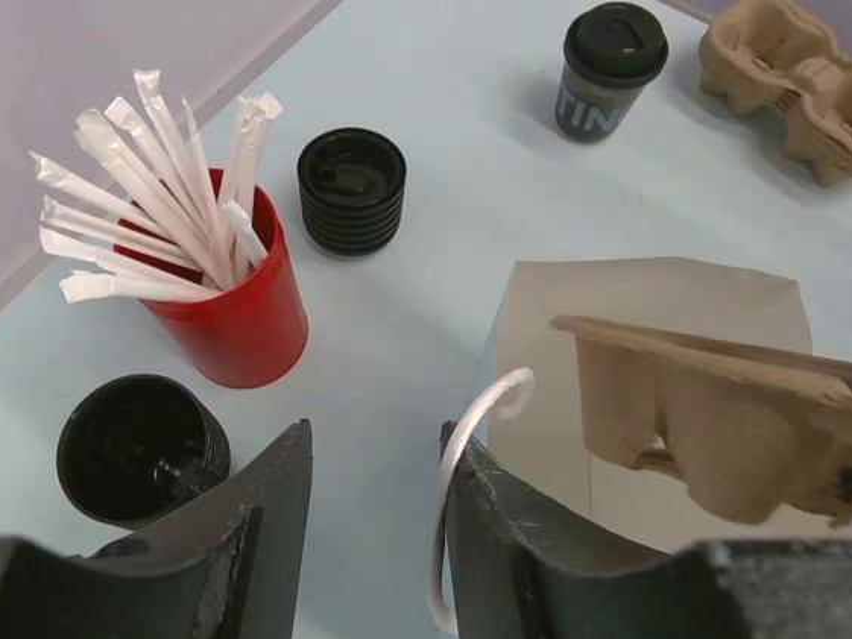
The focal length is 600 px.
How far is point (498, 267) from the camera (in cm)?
53.9
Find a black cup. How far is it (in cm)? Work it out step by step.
Position in the image: (615, 46)
Opposite edges: (566, 41), (637, 95)
Span in the image = √((637 - 566)² + (95 - 41)²) = 89 px
True span ≈ 7.8 cm
Distance = focal length · true span / span in the image = 600 · 7.8 / 89 = 52.6 cm
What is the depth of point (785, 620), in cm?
3.1
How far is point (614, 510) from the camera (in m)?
0.461
